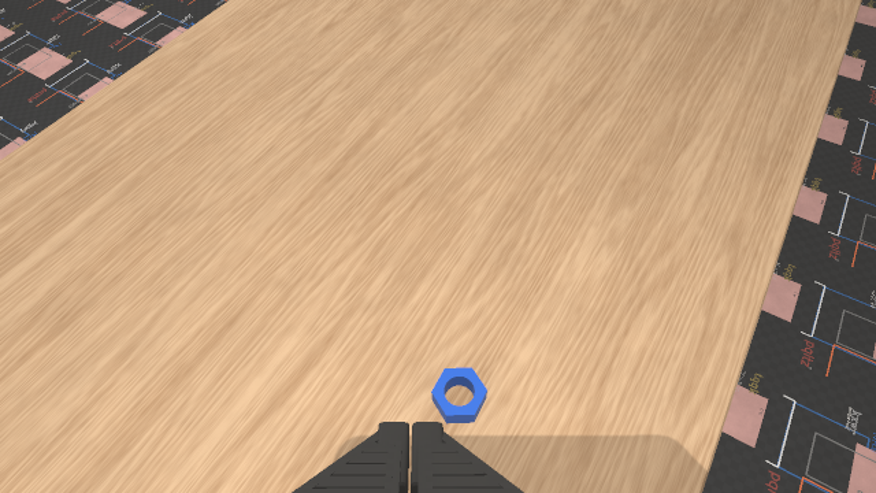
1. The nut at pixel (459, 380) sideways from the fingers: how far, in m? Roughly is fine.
0.03 meters to the right
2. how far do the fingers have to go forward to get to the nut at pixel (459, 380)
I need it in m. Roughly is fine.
0.26 meters
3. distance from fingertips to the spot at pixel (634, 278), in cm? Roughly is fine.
42 centimeters
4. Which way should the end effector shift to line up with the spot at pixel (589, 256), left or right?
right
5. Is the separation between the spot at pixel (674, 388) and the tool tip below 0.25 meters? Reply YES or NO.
NO
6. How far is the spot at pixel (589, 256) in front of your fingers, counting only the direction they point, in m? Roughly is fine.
0.37 meters
